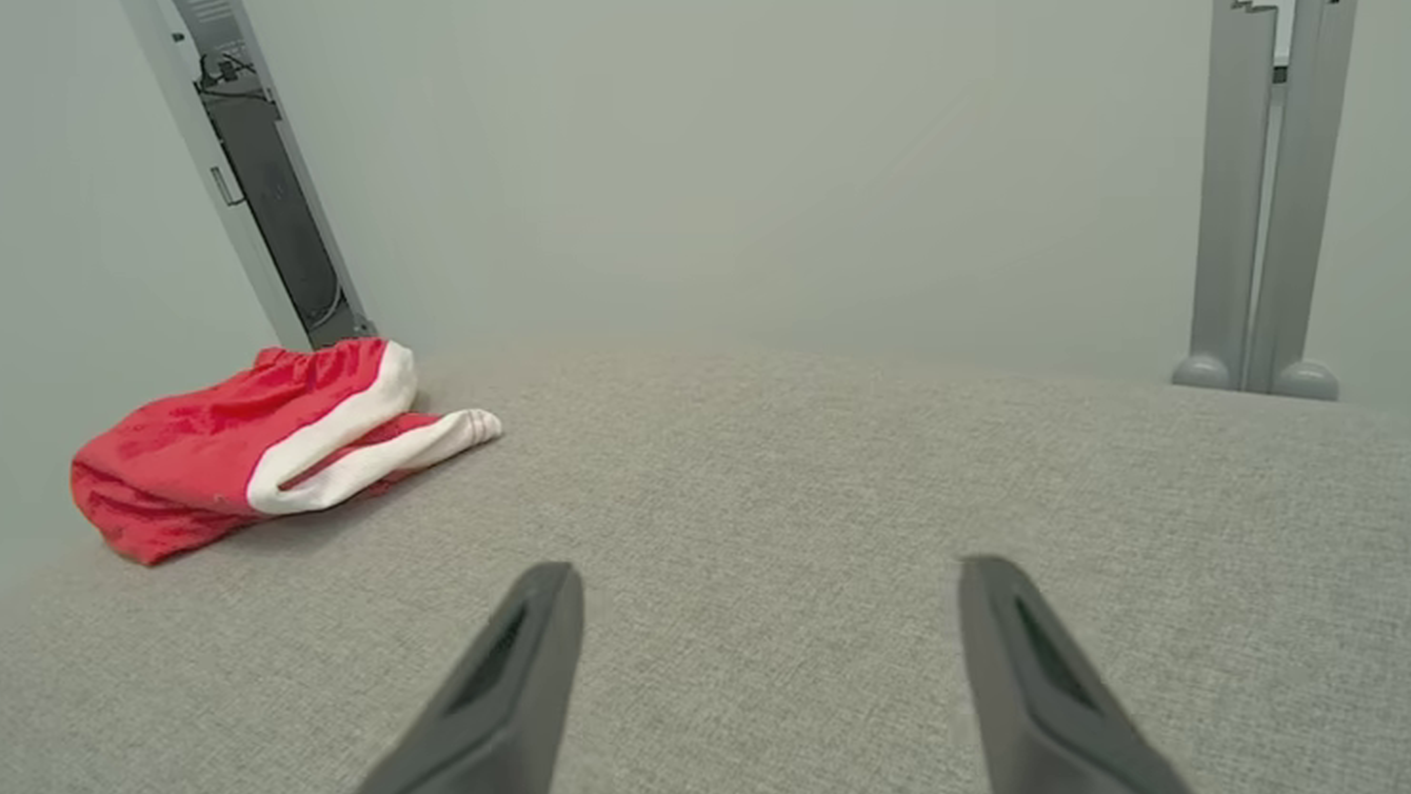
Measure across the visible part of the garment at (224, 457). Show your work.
True size: about 16.4 cm
Opposite edges: (81, 512), (415, 384)
Apparent size = sqrt((415 - 81)^2 + (512 - 384)^2) = 358 px
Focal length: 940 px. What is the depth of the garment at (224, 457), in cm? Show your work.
Depth = focal length * true size / apparent size = 940 * 16.4 / 358 = 43.1 cm
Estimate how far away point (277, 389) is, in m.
0.521
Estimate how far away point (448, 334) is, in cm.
111.9
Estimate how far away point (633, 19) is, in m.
0.773
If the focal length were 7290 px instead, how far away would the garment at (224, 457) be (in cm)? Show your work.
Depth = focal length * true size / apparent size = 7290 * 16.4 / 358 = 334.0 cm
